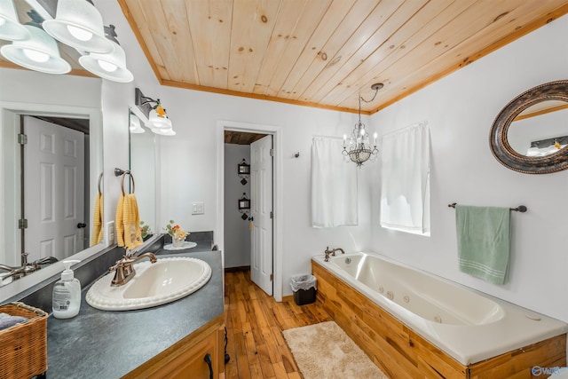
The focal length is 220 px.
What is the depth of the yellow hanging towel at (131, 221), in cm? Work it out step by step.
Endpoints: (130, 193), (133, 249)
Real size ~ 34.7 cm
Size in pixels = sqrt((133 - 130)**2 + (249 - 193)**2) = 56 px
Distance from the camera = focal length * real size / size in pixels = 220 * 34.7 / 56 = 136.3 cm
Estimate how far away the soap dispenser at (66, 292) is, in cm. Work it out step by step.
Endpoints: (66, 259), (66, 318)
Real size ~ 20.9 cm
Size in pixels = 318 - 259 = 59 px
Distance from the camera = focal length * real size / size in pixels = 220 * 20.9 / 59 = 77.9 cm
